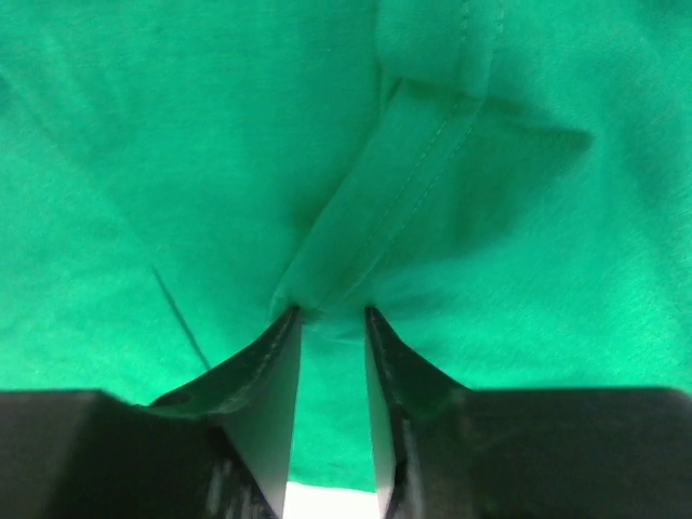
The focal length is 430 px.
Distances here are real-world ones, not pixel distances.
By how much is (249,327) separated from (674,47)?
0.150m

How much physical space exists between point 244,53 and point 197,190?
0.043 metres

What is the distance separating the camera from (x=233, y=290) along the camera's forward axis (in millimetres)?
150

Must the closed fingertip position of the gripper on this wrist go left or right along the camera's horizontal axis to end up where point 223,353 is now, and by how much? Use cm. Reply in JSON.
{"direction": "left", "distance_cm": 4.4}

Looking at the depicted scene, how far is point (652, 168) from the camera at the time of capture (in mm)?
116

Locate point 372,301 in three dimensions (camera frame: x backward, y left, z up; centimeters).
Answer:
(-14.7, -0.8, -1.4)

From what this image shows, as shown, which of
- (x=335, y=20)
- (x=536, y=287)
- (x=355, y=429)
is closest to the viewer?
(x=335, y=20)

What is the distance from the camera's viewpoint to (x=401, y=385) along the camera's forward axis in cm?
8.1

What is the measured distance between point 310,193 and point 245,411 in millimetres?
74

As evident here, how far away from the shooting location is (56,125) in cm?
11.7

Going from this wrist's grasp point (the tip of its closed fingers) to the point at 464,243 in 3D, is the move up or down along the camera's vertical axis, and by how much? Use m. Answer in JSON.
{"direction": "up", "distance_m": 0.025}

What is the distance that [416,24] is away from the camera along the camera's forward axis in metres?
0.099

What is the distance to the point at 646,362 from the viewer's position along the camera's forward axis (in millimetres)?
159

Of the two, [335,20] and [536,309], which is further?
[536,309]

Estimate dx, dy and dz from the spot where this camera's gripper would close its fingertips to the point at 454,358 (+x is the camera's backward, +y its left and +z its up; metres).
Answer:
(-0.014, -0.047, -0.018)

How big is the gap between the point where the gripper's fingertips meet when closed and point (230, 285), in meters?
0.037

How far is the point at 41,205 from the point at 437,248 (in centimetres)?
12.5

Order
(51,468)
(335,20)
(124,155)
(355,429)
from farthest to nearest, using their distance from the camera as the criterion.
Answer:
(355,429) → (124,155) → (335,20) → (51,468)

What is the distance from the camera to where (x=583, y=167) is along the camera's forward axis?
11.5 cm

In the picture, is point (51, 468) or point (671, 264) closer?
point (51, 468)

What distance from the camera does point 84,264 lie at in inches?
5.74

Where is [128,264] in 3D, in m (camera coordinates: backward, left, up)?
(-0.145, 0.076, -0.001)

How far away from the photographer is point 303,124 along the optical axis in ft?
0.381

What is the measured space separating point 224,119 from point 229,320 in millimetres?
75

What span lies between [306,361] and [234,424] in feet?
0.351

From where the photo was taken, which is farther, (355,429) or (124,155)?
(355,429)

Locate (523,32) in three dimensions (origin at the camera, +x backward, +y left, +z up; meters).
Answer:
(-0.097, -0.040, 0.053)
